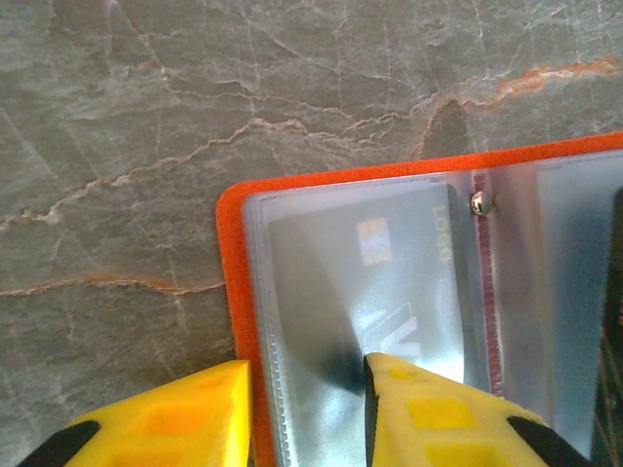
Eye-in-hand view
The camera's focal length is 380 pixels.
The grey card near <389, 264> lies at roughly 99 millimetres from the camera.
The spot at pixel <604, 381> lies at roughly 97 millimetres from the camera.
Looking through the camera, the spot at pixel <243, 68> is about 91 millimetres away.
